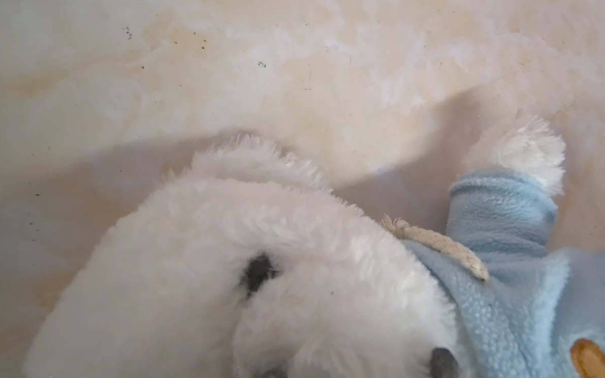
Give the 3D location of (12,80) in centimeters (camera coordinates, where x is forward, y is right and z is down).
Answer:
(14.5, -10.4, -3.8)

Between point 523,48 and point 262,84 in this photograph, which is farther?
point 523,48

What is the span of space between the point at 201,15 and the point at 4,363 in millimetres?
141

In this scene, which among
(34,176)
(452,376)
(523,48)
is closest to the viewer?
(452,376)

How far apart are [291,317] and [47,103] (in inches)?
4.96

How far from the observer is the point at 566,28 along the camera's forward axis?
0.694 ft

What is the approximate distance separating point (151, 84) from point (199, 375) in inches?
4.43

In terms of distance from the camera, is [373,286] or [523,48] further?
[523,48]

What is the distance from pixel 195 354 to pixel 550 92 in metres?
0.241

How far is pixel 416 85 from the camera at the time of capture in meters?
0.181

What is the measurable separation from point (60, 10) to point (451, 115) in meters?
0.184

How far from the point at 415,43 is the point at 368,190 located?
0.085m

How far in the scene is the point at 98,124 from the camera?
14.9cm

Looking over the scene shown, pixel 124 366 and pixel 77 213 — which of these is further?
pixel 77 213

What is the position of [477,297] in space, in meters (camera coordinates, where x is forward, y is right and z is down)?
(0.099, 0.054, 0.031)

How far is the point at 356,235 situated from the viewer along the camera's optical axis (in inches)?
3.89

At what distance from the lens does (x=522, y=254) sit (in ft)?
0.405

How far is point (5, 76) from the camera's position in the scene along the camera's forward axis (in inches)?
5.70

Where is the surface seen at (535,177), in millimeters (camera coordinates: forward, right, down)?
(131, 99, -5)

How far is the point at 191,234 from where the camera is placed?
0.099 m

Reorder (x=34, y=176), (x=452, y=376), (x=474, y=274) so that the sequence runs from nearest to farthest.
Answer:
(x=452, y=376), (x=474, y=274), (x=34, y=176)

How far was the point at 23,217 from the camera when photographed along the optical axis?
14.1cm

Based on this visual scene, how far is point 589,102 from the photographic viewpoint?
0.686 ft
